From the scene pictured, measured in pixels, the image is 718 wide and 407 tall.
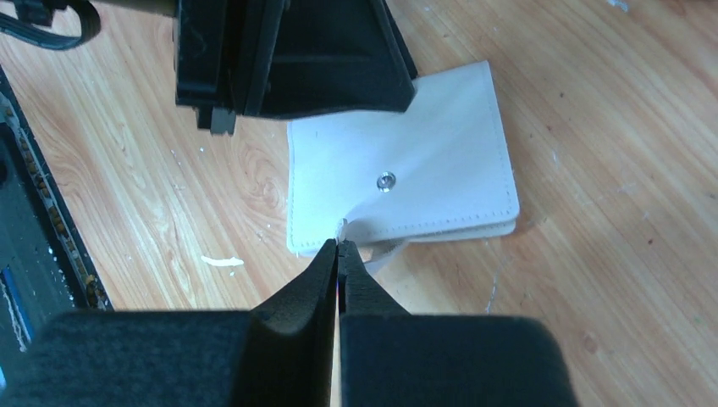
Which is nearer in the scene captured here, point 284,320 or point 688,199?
point 284,320

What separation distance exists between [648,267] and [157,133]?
0.941 ft

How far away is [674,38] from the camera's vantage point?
0.14m

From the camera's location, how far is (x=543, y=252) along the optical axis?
0.16m

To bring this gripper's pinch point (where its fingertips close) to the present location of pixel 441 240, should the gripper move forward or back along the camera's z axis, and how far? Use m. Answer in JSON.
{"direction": "forward", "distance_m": 0.023}

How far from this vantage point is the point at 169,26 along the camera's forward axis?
0.24 metres

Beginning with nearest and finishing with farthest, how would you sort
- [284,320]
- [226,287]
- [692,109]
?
[284,320] → [692,109] → [226,287]

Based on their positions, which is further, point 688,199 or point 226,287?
point 226,287

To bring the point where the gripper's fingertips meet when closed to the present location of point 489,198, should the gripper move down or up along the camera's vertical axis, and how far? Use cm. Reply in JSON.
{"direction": "up", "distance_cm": 2.1}

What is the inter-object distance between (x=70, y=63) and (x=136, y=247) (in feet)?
0.52

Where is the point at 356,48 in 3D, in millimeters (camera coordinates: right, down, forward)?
(1, -58, 138)

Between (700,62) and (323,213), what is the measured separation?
16.2 centimetres

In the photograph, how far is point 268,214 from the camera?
0.22m

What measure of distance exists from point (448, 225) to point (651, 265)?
8.5cm

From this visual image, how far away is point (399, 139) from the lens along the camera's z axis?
16.7 centimetres

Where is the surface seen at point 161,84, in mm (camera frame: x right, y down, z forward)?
(-134, -81, 249)

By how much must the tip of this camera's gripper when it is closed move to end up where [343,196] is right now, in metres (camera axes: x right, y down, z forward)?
(0.000, -0.022, 0.019)

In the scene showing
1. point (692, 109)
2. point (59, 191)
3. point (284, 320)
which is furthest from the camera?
point (59, 191)

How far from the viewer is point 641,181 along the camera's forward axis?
0.486 feet

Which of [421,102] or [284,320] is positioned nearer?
[284,320]

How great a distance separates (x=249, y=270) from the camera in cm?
22.3

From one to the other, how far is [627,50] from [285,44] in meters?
0.14

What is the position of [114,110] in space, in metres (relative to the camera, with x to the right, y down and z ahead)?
(-0.178, -0.067, 0.267)

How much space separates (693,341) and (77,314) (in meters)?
0.20

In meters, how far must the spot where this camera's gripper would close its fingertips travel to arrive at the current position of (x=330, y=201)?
0.03

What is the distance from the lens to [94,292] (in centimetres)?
28.5

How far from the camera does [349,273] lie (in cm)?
10.4
